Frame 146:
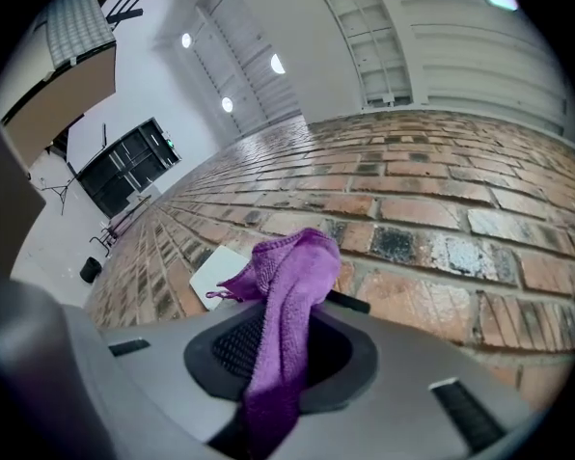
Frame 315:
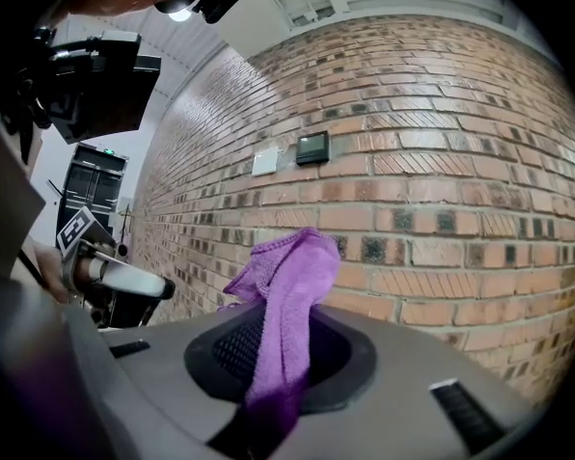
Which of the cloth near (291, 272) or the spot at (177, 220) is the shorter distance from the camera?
The cloth near (291, 272).

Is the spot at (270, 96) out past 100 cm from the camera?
Nope.

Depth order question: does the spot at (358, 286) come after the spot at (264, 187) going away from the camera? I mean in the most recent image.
Nope.

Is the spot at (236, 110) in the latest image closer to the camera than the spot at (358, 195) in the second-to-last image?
Nope.

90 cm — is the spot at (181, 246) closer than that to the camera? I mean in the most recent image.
Yep.

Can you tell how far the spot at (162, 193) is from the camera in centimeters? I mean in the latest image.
~104.6 cm.

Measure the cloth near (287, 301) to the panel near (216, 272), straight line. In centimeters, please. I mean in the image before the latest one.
~16.4 cm.

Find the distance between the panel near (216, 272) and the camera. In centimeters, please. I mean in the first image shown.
~20.9 cm.

